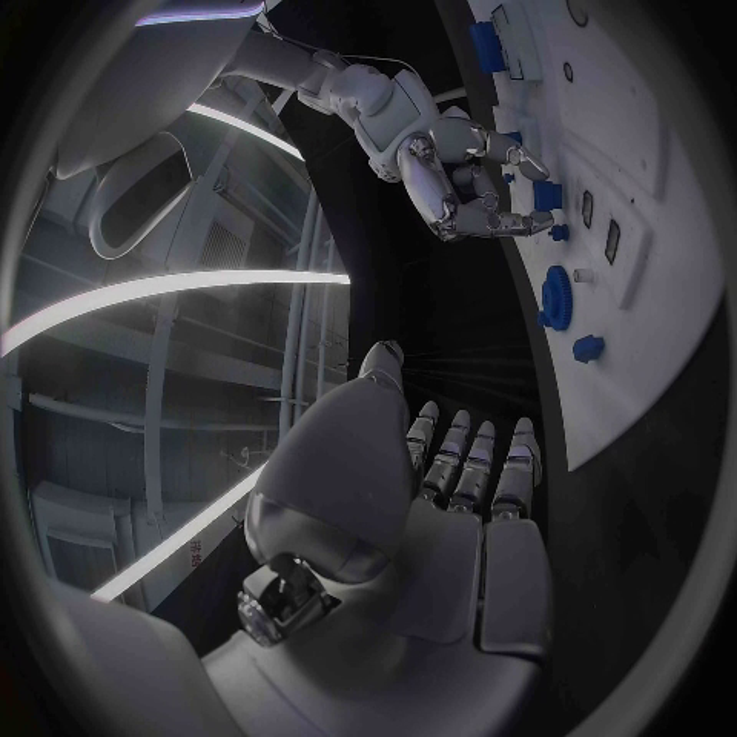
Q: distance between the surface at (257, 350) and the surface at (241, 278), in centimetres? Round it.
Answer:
92 cm
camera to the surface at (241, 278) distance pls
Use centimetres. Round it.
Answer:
146 cm
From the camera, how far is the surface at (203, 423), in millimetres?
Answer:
1748 mm
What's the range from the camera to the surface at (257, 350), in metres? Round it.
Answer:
2.23 m
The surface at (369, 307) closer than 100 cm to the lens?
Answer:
no
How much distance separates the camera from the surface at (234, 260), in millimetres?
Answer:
2086 mm
